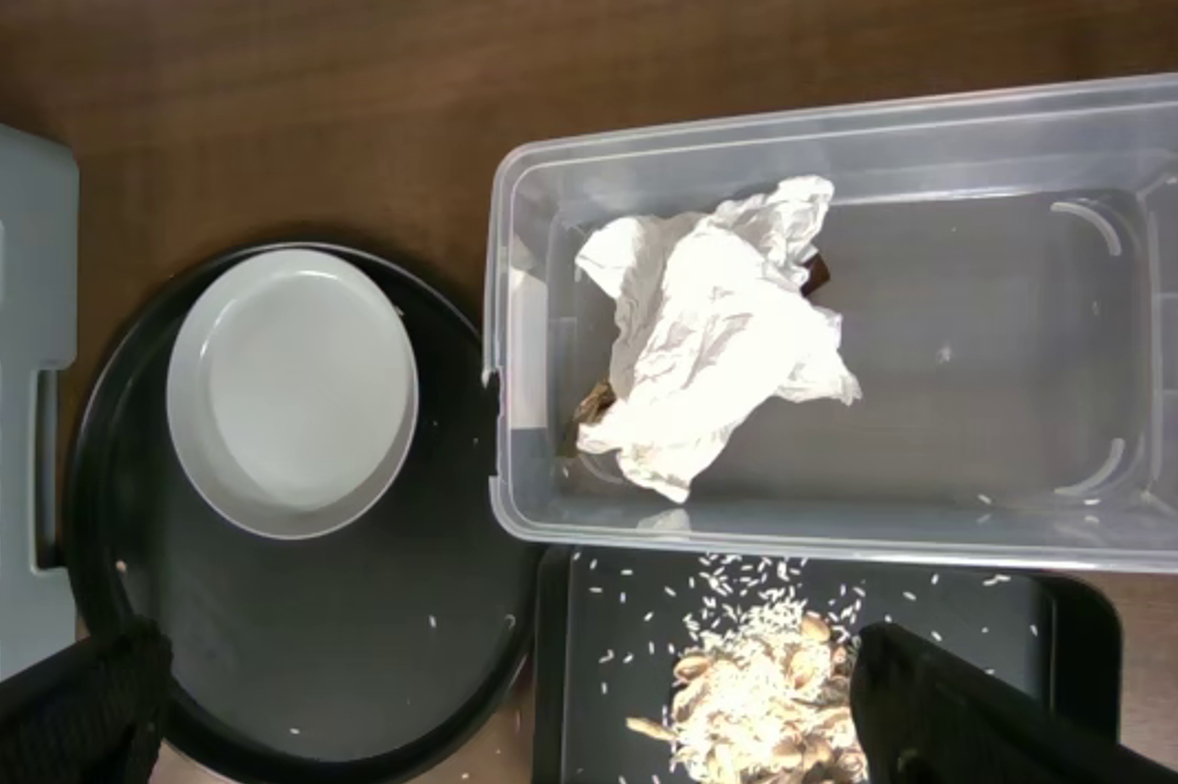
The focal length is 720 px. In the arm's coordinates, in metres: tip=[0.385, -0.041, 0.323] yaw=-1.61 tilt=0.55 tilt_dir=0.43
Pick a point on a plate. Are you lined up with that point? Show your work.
Plate: at (289, 377)
Going straight down, the gripper lands at: (657, 489)
Offset right in the picture ≈ -0.245 m
Offset up in the picture ≈ 0.066 m
Picture right, in the arm's axes = (cos(yaw), sin(yaw)) = (cos(-1.61), sin(-1.61)) = (-0.039, -0.999)
Picture up, in the arm's axes = (-sin(yaw), cos(yaw)) = (0.999, -0.039)
Move = offset right × picture right + offset up × picture up = -0.245 × (-0.039, -0.999) + 0.066 × (0.999, -0.039) = (0.075, 0.242) m
New position = tip + move = (0.385, -0.041) + (0.075, 0.242) = (0.460, 0.201) m
Length of the move = √(0.075² + 0.242²) = 0.253 m
Lined up (within 0.02 m)? 0.253 ≥ 0.02, so no
